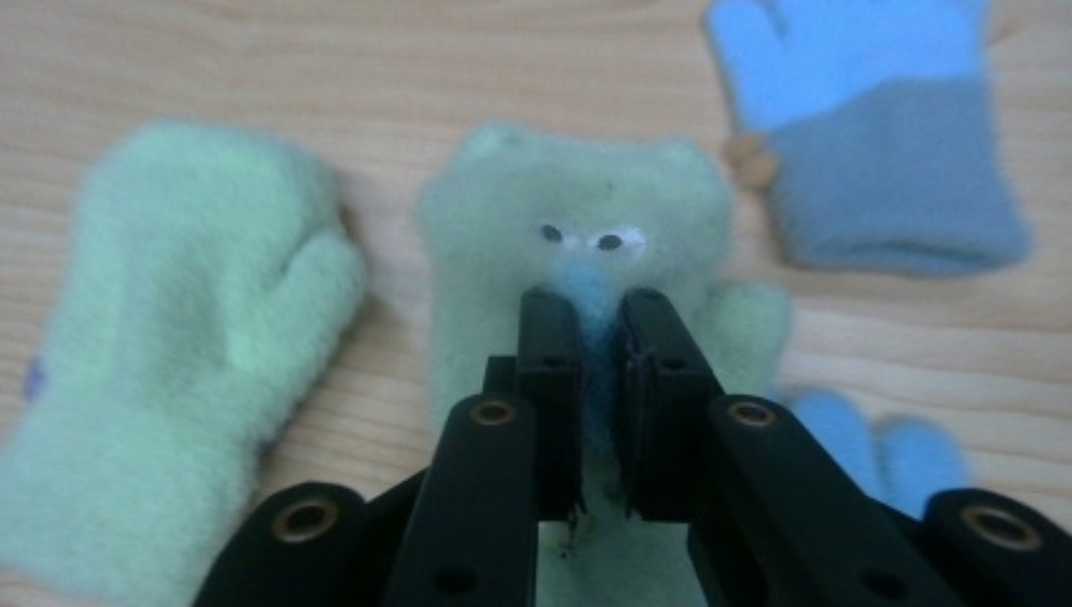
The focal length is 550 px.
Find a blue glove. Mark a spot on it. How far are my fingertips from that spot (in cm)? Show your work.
Where the fingertips would meet: pixel (578, 335), depth ≈ 11.2 cm
Blue glove: pixel (871, 140), depth ≈ 15.0 cm
Ahead = object depth - fingertip depth = 15.0 - 11.2 = 3.8 cm
Right of the fingertips ≈ 8.4 cm
Down from the fingertips ≈ -5.1 cm
Distance = sqrt(ahead^2 + right^2 + down^2) = sqrt(3.8^2 + 8.4^2 + (-5.1)^2) = 10.5 cm
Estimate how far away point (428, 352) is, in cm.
14.6
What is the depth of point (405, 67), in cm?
18.6
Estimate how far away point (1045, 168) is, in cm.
16.1
